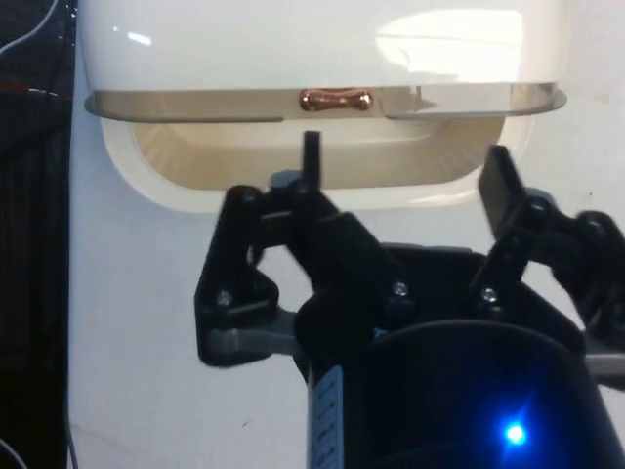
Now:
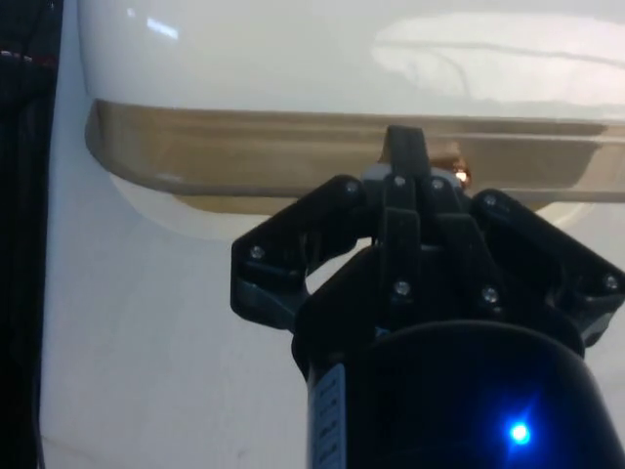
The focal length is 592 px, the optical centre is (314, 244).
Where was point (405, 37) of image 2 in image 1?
[311, 33]
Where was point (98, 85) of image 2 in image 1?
[95, 81]
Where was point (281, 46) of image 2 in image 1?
[223, 44]
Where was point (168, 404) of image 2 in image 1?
[178, 377]
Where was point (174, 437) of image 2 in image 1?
[185, 408]
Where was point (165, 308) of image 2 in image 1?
[172, 290]
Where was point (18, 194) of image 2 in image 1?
[46, 216]
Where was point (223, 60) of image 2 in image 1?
[183, 56]
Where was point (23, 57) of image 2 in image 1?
[49, 93]
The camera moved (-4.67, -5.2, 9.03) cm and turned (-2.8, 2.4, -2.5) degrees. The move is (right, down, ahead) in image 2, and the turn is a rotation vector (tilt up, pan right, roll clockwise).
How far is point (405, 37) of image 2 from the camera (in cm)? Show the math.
Same point in image 1: (311, 33)
Lens distortion: small
Without the rotation = (311, 33) rotated by (2.8, -2.4, 2.5) degrees = (296, -1)
Disparity in x = 296 - 405 = -109 px
Pixels from centre = 296 - 314 = -18 px
Depth = (focal length · move right - pixels from centre · move ahead) / disparity = (592 · (-4.67) - (-18) · 9.03) / (-109) = (-2764.64 - (-162.54)) / (-109) = -2602.1 / (-109) = 23.9 cm
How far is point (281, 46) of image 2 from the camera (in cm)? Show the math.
Same point in image 1: (223, 44)
Lens distortion: small
Without the rotation = (223, 44) rotated by (2.8, -2.4, 2.5) degrees = (205, 5)
Disparity in x = 205 - 281 = -76 px
Pixels from centre = 205 - 314 = -109 px
Depth = (focal length · move right - pixels from centre · move ahead) / disparity = (592 · (-4.67) - (-109) · 9.03) / (-76) = (-2764.64 - (-984.27)) / (-76) = -1780.37 / (-76) = 23.4 cm
